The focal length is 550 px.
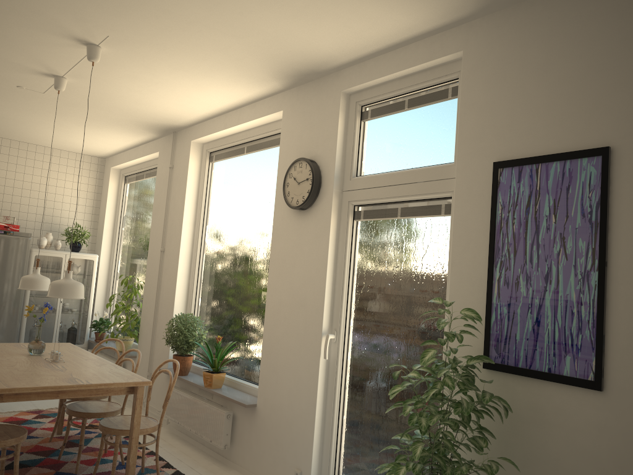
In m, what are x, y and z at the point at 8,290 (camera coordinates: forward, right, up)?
(6.21, -3.48, -0.64)

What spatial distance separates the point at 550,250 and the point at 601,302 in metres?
0.31

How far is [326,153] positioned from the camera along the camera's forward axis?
3.75 metres

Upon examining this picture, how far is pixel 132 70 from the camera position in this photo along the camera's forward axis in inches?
160

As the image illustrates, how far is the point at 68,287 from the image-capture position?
11.3ft

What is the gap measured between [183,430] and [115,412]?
3.39 ft

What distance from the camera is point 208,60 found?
3749 mm

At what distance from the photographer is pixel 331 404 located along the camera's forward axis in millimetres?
3533

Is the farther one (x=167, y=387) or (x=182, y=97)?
(x=167, y=387)

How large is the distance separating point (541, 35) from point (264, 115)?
2350mm

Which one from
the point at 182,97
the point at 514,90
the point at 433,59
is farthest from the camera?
the point at 182,97

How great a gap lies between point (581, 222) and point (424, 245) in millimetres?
967

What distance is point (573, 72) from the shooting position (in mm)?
2452

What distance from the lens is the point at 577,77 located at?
8.00ft

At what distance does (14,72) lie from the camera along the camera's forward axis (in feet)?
14.1

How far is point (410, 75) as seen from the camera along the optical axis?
3.34 metres

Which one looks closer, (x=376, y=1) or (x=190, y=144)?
(x=376, y=1)

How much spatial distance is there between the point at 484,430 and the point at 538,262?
2.53 feet

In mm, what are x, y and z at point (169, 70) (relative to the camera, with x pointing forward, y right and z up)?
(4003, -1077, 1187)

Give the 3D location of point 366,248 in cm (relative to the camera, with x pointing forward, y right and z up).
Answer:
(351, 32, -10)

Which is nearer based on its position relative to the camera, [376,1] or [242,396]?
[376,1]

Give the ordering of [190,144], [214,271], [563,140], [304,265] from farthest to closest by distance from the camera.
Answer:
[190,144]
[214,271]
[304,265]
[563,140]

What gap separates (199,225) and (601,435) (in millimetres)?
4039
